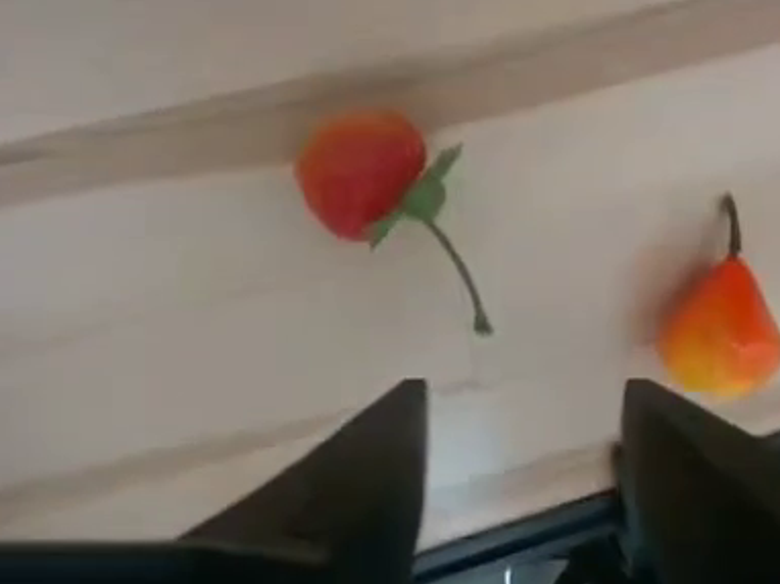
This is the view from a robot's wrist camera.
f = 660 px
> Suppose the pear near (721, 333) gets flicked horizontally so it crosses the whole picture before leaving. Does it go right or left?
left
> If a laser dot intended for the strawberry near (362, 172) fell on the pear near (721, 333), would the dot be off to the left or right of where it should be?
right
